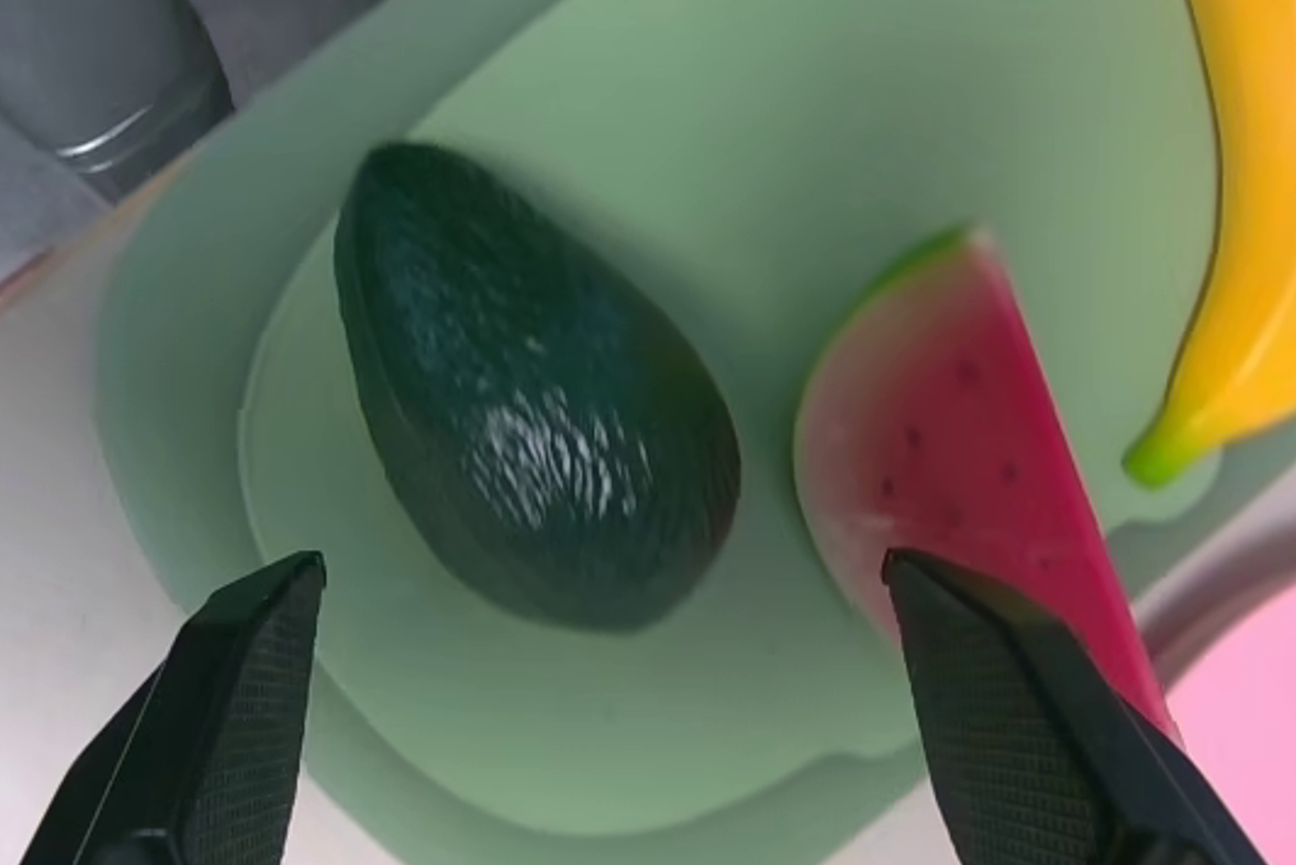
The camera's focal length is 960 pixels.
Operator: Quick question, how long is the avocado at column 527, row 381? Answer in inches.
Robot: Around 3.4 inches, longest side.
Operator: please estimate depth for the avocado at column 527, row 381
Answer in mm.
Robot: Somewhere near 154 millimetres.
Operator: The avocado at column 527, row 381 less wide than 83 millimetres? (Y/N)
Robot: Y
